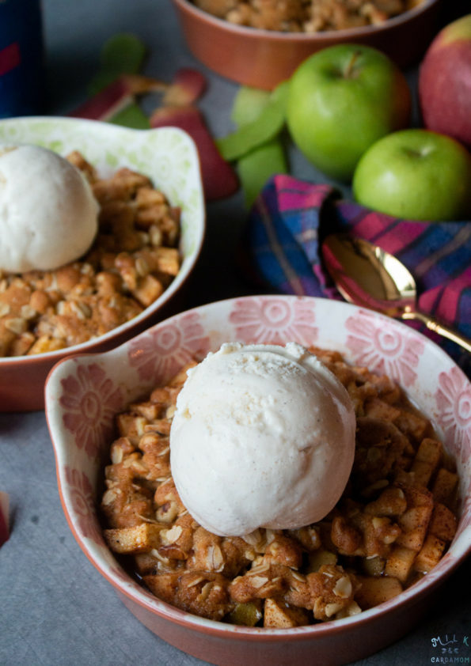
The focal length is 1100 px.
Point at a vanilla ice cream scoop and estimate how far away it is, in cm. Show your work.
Position in the image: (260, 439)
Opposite edges: (219, 534), (300, 346)
Apparent size = sqrt((300 - 219)^2 + (534 - 346)^2) = 205 px
True size: about 6.5 cm
Distance = focal length * true size / apparent size = 1100 * 6.5 / 205 = 34.9 cm
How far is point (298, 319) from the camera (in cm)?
43.2
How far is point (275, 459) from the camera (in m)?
0.344
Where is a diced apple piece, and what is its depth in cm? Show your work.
Position in the image: (134, 538)
Opposite edges: (107, 542), (166, 527)
Apparent size = sqrt((166 - 107)^2 + (542 - 527)^2) = 61 px
True size: about 2.0 cm
Distance = focal length * true size / apparent size = 1100 * 2.0 / 61 = 36.1 cm
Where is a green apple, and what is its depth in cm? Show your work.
Position in the image: (345, 105)
Opposite edges: (307, 157), (383, 54)
Apparent size = sqrt((383 - 307)^2 + (157 - 54)^2) = 128 px
True size: about 6.2 cm
Distance = focal length * true size / apparent size = 1100 * 6.2 / 128 = 53.3 cm
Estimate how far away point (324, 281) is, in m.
0.474
